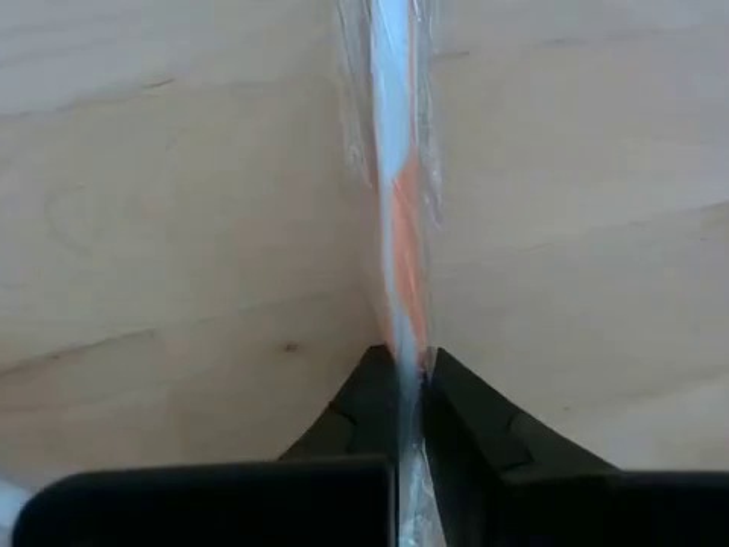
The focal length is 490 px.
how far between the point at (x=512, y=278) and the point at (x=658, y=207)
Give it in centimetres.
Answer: about 4.8 cm
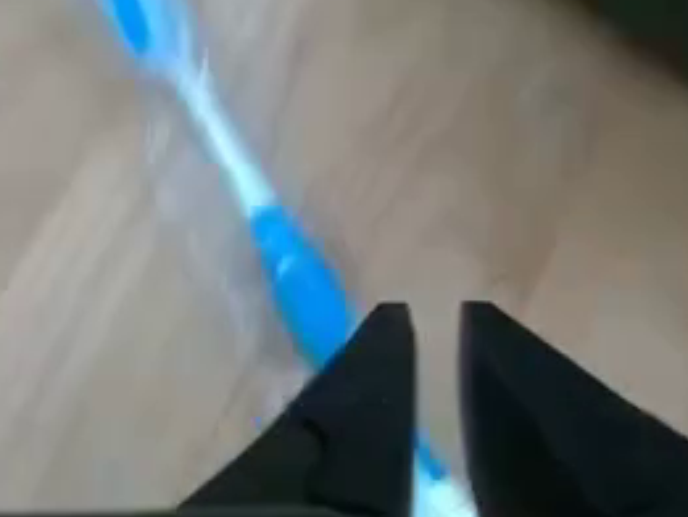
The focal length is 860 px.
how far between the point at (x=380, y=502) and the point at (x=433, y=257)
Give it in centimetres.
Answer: about 12.1 cm
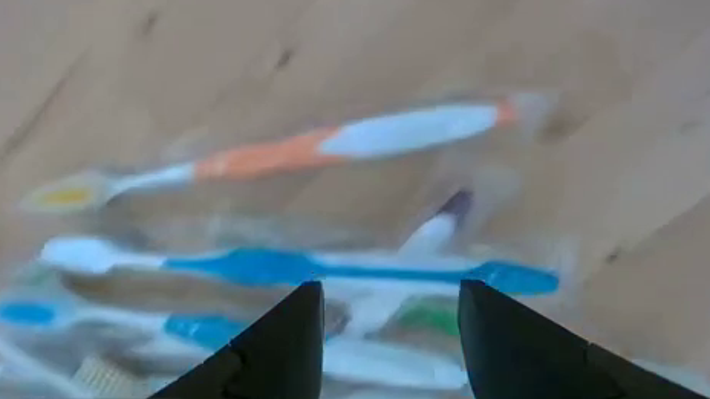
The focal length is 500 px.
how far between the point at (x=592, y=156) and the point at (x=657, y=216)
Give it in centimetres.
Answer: about 3.1 cm
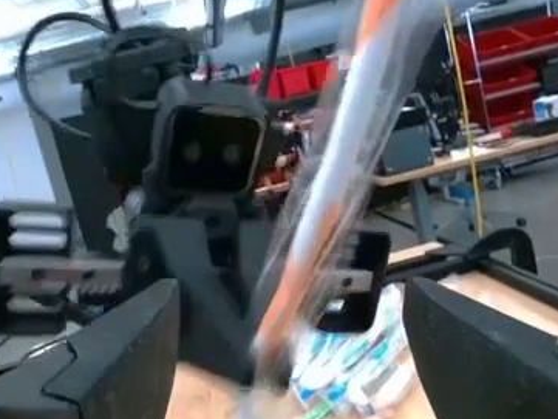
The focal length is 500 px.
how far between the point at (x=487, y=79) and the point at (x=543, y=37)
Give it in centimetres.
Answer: about 65.9 cm
